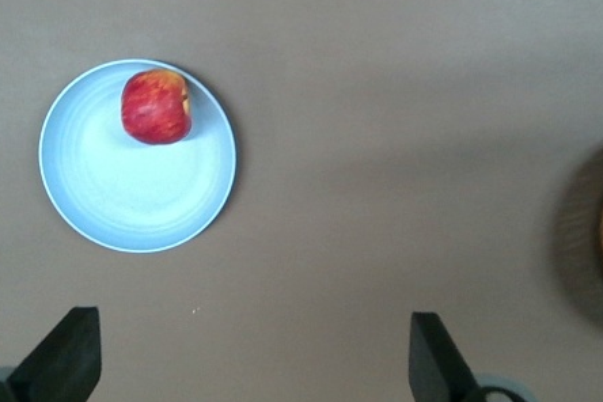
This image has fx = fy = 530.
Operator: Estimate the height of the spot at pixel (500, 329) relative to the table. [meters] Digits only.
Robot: 0.000
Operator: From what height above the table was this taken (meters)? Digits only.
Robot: 0.559
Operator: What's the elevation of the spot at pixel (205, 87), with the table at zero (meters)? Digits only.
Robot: 0.028
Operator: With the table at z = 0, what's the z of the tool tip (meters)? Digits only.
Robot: 0.403
